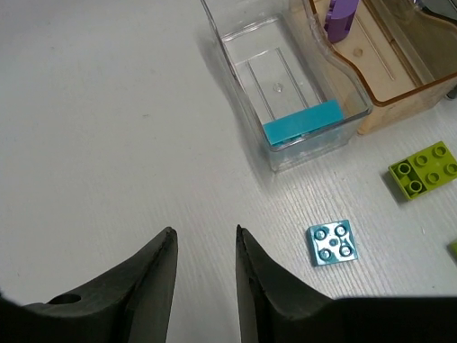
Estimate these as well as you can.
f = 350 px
Q1. Suppose the picture is rotated 360 degrees. Which side of the gripper would the purple lego near [335, 20] then be on, right or left?
A1. Right

Q2. Of right or left, which half of the picture contains the part of the amber bin near [409, 56]?
A2. Right

Q3. Swinging the camera to the right, is the small cyan lego near [331, 240] lost from view earlier or later than the middle of the current shot?
A3. Later

